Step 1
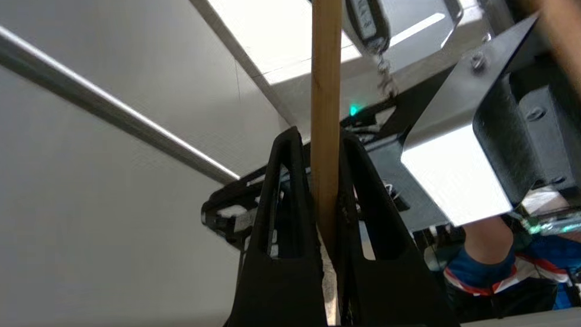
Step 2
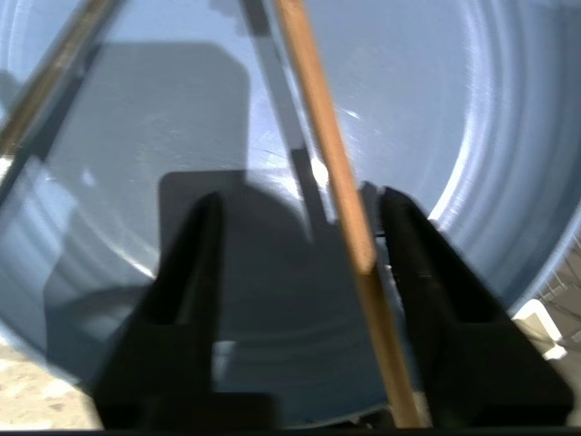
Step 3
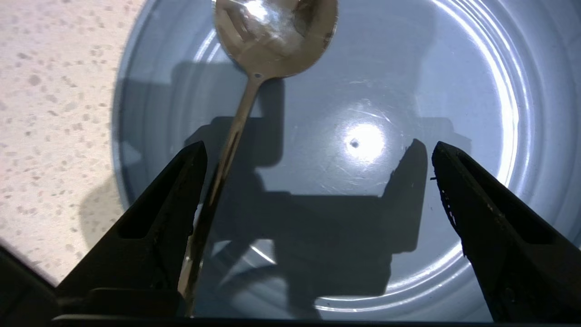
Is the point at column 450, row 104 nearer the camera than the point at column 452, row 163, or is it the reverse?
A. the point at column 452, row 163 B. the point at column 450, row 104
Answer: A.
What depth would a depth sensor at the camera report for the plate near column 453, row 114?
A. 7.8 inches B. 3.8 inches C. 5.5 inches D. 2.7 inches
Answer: C.
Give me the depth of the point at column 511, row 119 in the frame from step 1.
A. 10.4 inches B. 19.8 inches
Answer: A.
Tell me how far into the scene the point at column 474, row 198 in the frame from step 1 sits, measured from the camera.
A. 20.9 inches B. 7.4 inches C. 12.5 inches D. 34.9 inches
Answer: C.
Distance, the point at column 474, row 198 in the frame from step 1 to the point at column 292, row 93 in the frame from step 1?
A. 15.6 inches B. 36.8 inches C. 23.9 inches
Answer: B.
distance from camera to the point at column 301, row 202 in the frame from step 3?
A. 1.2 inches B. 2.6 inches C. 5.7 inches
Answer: C.
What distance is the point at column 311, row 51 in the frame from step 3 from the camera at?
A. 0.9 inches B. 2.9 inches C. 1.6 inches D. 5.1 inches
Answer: D.
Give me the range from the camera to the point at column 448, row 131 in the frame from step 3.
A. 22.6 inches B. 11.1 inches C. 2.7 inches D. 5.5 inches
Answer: D.
